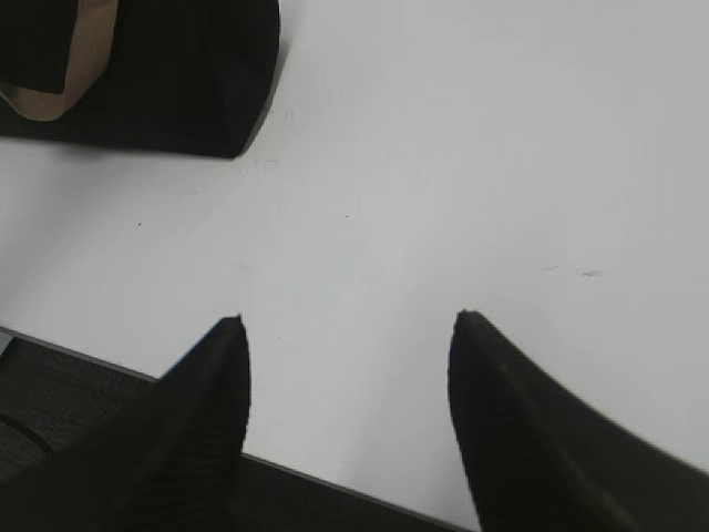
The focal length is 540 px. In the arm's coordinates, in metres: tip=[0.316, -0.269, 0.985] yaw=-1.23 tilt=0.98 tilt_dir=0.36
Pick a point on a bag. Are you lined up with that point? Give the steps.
Bag: pixel (167, 78)
Going straight down, the gripper lands at: (354, 497)
Error right in the picture ≈ -0.129 m
Error up in the picture ≈ 0.267 m
Picture right, in the arm's axes = (cos(yaw), sin(yaw)) = (cos(-1.23), sin(-1.23)) = (0.334, -0.942)
Picture up, in the arm's axes = (-sin(yaw), cos(yaw)) = (0.942, 0.334)
Move = error right × picture right + error up × picture up = -0.129 × (0.334, -0.942) + 0.267 × (0.942, 0.334) = (0.208, 0.211) m
New position = tip + move = (0.316, -0.269) + (0.208, 0.211) = (0.524, -0.058) m
Distance to move = √(0.208² + 0.211²) = 0.296 m
Lined up (within 0.02 m)? 0.296 ≥ 0.02, so no
